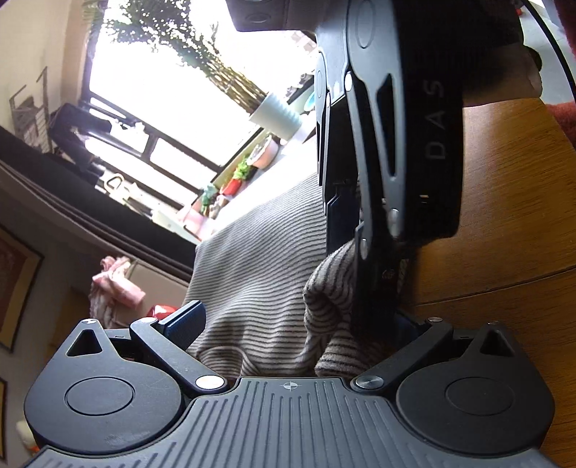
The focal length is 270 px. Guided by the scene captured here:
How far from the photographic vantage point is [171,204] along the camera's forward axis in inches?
161.34

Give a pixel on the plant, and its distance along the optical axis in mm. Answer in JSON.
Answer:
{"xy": [202, 57], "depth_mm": 1656}

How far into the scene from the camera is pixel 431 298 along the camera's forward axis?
0.426 feet

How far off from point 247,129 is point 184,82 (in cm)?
83.2

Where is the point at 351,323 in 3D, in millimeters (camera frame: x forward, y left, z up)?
(122, -30, -43)

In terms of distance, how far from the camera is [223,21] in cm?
152.3

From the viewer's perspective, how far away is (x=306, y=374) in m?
0.15

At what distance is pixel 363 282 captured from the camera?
0.11m

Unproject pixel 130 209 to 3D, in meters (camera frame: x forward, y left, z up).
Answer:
(1.398, 0.924, 0.146)

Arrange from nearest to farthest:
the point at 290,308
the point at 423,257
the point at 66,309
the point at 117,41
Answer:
the point at 423,257, the point at 290,308, the point at 66,309, the point at 117,41

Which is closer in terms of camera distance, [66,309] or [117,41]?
[66,309]

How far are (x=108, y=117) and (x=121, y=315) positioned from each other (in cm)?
261.9

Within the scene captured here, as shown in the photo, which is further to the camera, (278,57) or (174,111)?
(174,111)

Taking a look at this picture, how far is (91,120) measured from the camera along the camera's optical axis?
6.858ft

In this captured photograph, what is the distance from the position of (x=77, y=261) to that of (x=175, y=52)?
1.69 meters

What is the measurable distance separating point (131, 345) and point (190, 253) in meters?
1.54

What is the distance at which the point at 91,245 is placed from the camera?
979 millimetres

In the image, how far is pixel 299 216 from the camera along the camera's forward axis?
0.21 metres

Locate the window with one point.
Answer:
(151,107)
